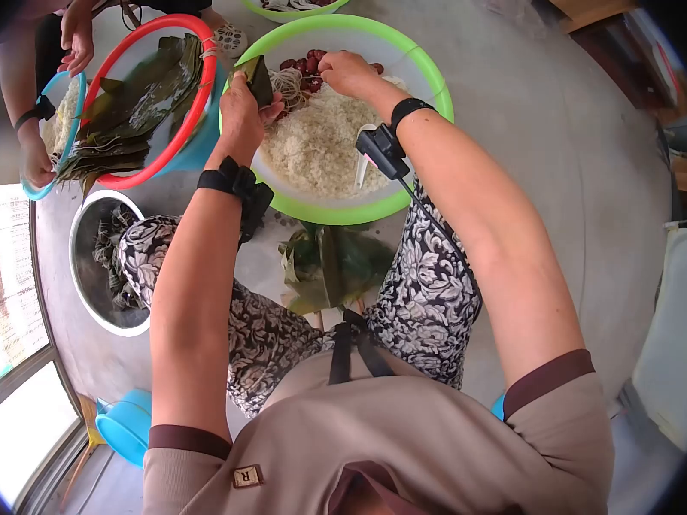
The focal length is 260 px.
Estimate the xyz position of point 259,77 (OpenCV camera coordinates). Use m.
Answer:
(-0.113, -0.252, 0.290)

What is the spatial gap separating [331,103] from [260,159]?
0.510 ft

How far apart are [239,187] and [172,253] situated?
0.330 ft

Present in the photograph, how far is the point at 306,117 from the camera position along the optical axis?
392mm

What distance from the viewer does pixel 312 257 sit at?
30.21 inches

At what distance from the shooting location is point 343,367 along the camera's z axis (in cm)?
32.3

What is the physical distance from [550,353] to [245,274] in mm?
801

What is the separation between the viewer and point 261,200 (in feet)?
1.066

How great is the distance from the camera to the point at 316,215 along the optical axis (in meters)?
0.393

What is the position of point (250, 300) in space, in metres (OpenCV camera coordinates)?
(-0.134, 0.062, 0.363)

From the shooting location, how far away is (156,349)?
0.619ft

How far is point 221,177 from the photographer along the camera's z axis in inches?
9.54

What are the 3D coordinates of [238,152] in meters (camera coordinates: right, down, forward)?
(-0.116, -0.118, 0.262)

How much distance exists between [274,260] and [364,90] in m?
0.575

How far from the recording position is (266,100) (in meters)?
0.320

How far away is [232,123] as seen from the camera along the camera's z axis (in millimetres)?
258
